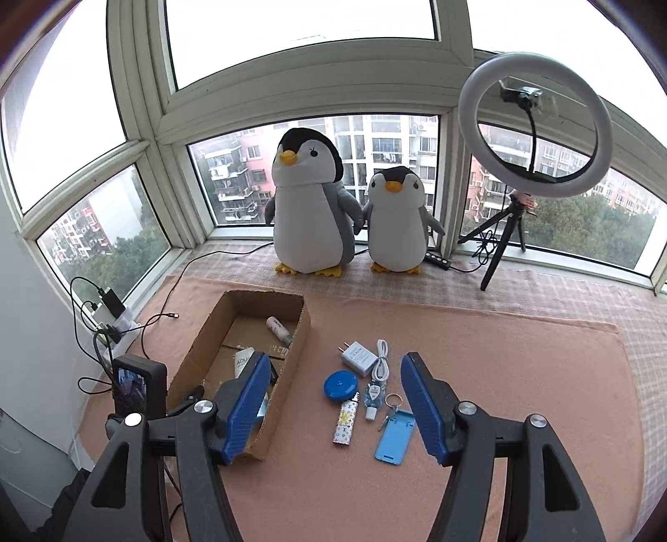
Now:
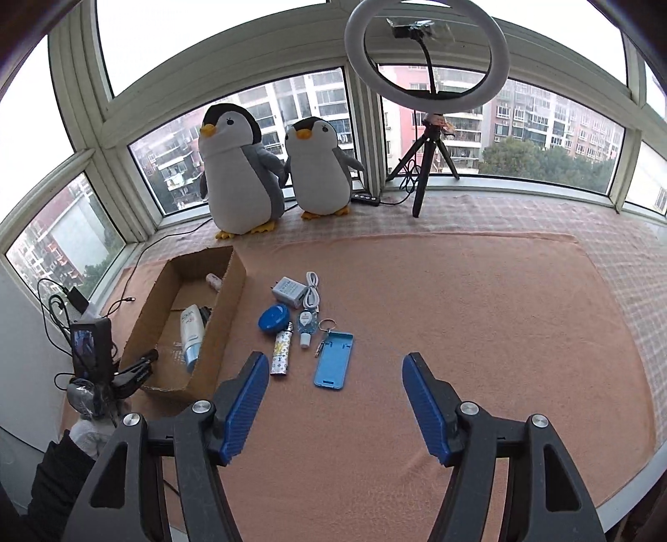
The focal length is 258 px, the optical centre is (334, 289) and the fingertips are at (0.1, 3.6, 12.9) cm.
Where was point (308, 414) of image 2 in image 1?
[364, 483]
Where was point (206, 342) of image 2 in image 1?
[272, 405]
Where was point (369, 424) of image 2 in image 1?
[418, 497]
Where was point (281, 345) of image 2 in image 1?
[346, 415]
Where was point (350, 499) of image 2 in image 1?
out of view
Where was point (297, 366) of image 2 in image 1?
[360, 437]
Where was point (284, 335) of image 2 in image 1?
[351, 405]
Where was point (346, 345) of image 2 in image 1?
[409, 424]
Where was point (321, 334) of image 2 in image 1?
[386, 409]
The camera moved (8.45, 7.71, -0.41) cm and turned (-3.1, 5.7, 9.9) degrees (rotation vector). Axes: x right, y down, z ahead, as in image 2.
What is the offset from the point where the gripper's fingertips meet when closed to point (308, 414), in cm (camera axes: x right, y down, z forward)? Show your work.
In image 1: (364, 483)
Lens distortion: too large to triangulate
Depth by eye ~ 28.2 cm
Right of the camera ~ -3.1 cm
Down from the camera ~ 14.8 cm
From the fingertips = (right, down, depth) - fingertips = (-3.1, 14.8, 28.2) - (0.1, 3.6, 12.9) = (-3.2, 11.2, 15.3) cm
Would closing now pinch that exact spot? no
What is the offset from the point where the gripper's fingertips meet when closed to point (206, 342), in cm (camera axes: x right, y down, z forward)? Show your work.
In image 1: (272, 405)
Lens distortion: too large to triangulate
Depth by eye ~ 30.4 cm
Right of the camera ~ -16.9 cm
Down from the camera ~ 6.9 cm
From the fingertips = (right, down, depth) - fingertips = (-16.9, 6.9, 30.4) - (0.1, 3.6, 12.9) = (-17.0, 3.3, 17.5) cm
Would closing now pinch that exact spot? no
